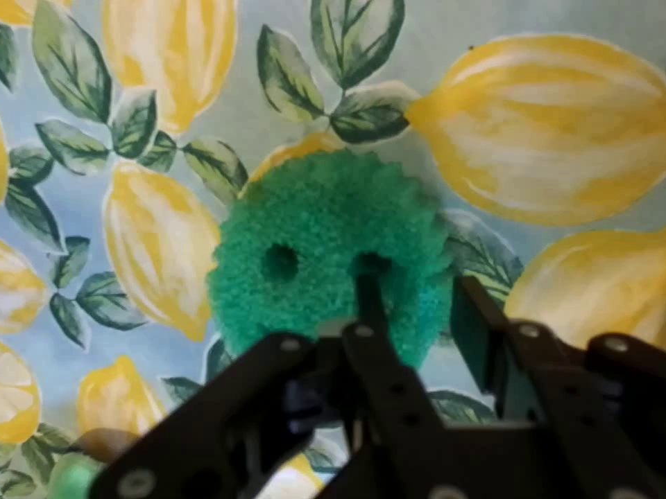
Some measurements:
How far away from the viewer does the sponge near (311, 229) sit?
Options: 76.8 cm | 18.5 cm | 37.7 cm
18.5 cm
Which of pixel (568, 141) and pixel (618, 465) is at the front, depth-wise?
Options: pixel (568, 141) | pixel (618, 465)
pixel (618, 465)
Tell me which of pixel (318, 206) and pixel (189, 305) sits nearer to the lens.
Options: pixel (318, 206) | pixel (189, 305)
pixel (318, 206)
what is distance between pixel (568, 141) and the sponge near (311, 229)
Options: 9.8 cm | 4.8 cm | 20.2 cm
9.8 cm
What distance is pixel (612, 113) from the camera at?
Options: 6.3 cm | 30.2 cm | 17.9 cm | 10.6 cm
17.9 cm
